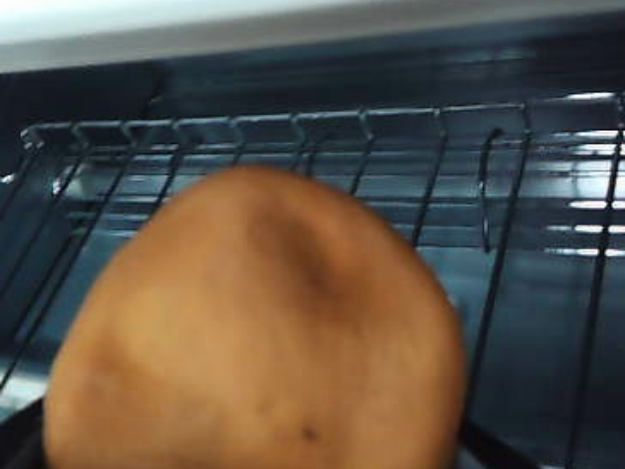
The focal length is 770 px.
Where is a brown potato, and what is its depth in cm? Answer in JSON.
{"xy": [256, 409], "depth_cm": 8.9}
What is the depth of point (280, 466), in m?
0.090
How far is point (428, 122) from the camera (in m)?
0.291
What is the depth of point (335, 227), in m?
0.103
